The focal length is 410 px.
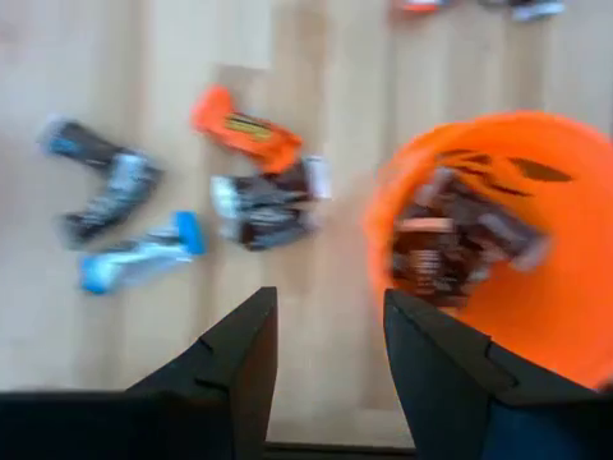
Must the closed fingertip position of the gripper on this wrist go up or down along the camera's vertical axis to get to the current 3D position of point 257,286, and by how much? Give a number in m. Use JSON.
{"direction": "down", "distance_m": 0.022}

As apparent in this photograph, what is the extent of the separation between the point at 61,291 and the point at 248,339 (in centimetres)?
28.1

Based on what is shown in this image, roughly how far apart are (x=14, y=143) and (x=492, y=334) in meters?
0.356

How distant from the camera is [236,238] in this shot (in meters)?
0.291

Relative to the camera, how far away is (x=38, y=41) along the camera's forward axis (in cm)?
29.4

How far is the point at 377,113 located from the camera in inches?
12.38

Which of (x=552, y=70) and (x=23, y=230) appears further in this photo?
(x=552, y=70)

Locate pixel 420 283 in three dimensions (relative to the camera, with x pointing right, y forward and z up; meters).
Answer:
(0.080, 0.293, -0.037)

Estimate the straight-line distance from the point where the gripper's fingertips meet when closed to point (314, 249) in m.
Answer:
0.202

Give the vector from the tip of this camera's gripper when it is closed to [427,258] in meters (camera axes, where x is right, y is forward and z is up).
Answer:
(0.077, 0.180, 0.000)

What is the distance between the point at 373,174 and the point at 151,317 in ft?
0.648

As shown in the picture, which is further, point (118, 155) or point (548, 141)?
point (118, 155)

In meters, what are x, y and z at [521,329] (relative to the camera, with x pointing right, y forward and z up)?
(0.131, 0.255, -0.061)

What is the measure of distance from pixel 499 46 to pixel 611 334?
22.1 centimetres

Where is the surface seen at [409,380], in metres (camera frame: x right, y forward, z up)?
(0.022, 0.088, -0.032)

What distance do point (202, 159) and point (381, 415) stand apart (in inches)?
9.35

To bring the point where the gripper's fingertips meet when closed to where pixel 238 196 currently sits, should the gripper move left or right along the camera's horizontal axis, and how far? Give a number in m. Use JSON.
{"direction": "left", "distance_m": 0.056}

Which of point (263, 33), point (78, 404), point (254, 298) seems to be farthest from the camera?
point (263, 33)

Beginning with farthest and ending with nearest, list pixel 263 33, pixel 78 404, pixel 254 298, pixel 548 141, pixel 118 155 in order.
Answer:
1. pixel 263 33
2. pixel 118 155
3. pixel 548 141
4. pixel 254 298
5. pixel 78 404

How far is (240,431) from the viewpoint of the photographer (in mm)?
64

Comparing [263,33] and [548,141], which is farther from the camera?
[263,33]

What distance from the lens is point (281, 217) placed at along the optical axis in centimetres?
29.4

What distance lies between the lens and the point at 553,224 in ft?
0.874

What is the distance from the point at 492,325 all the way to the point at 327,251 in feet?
0.401

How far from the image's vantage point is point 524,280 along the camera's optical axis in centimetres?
28.6

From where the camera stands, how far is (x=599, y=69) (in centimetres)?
32.7

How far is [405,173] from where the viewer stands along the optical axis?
0.656ft
